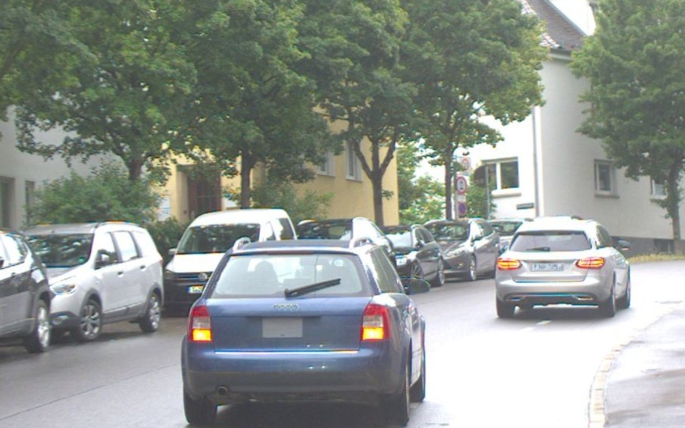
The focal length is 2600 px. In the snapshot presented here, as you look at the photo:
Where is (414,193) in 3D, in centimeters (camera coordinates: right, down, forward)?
(200, -57, 7314)

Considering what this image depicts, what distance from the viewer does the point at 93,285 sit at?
118 ft

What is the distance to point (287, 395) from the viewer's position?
18.6 m

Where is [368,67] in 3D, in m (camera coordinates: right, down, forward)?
(0.52, -2.96, 52.83)

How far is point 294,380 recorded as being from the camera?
18565mm

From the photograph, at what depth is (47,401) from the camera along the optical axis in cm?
2313

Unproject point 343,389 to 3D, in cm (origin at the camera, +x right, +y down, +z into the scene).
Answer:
(1, 125, 1864)

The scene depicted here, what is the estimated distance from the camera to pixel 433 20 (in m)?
62.2

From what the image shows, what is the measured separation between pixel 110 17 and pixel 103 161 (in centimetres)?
1380

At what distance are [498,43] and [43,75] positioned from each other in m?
21.5

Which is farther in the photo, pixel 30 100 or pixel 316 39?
pixel 316 39

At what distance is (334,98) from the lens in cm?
5590

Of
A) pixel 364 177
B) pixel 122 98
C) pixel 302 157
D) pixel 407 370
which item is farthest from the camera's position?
pixel 364 177

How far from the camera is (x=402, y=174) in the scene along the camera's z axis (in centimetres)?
6412

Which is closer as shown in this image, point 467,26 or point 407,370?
point 407,370

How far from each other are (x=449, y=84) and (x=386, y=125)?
2.05m

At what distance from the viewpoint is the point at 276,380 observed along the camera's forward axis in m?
18.6

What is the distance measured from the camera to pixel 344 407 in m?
19.2

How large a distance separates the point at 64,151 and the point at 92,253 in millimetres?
10620

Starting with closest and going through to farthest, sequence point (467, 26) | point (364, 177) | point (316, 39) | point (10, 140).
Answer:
point (10, 140) → point (316, 39) → point (467, 26) → point (364, 177)

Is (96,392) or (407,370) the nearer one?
(407,370)

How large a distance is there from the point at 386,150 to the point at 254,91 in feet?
67.5

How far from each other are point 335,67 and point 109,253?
17.0m
